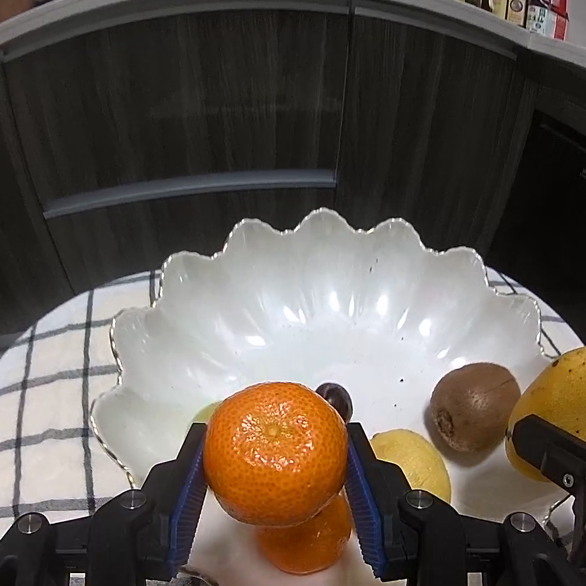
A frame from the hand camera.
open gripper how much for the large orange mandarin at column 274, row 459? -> About 4.0 cm
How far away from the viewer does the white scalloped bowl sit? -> About 28.3 cm
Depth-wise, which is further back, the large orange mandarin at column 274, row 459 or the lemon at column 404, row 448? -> The lemon
